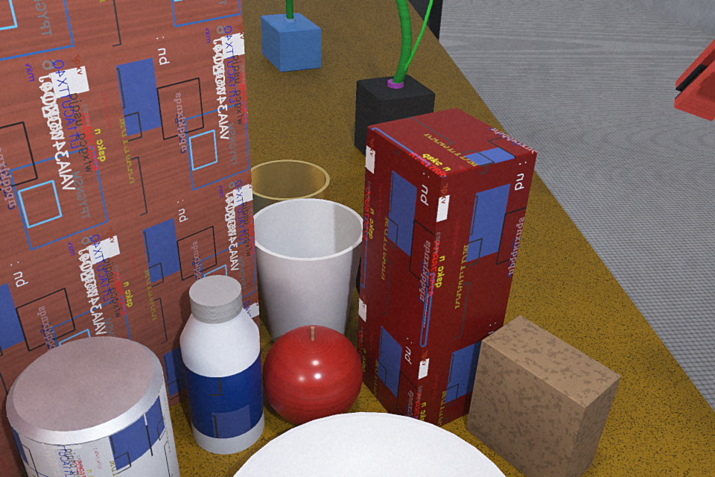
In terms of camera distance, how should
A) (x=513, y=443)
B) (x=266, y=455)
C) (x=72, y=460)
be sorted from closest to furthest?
(x=72, y=460), (x=266, y=455), (x=513, y=443)

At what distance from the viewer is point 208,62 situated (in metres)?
0.372

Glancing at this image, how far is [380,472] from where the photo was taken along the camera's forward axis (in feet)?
1.345

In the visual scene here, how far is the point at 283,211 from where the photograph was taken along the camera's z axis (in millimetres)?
518

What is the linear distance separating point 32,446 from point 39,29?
0.191 meters

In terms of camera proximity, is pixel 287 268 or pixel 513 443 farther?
pixel 287 268

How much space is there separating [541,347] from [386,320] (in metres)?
0.098

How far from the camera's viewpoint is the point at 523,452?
1.375 feet

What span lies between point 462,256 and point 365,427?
126 mm

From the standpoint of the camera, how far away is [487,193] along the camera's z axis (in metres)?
0.365

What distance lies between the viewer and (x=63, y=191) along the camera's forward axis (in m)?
0.341

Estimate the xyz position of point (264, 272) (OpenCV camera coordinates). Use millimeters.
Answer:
(-67, 24, 475)

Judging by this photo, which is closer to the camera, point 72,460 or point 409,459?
point 72,460

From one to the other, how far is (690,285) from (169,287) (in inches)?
69.10

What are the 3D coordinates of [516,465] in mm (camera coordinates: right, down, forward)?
(102, 146, 429)

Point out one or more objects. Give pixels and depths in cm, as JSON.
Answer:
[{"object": "bottle", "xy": [222, 367], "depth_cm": 39.2}, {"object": "cup", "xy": [307, 279], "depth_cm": 46.2}]

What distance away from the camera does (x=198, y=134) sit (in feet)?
1.269

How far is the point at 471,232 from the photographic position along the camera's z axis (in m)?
0.374
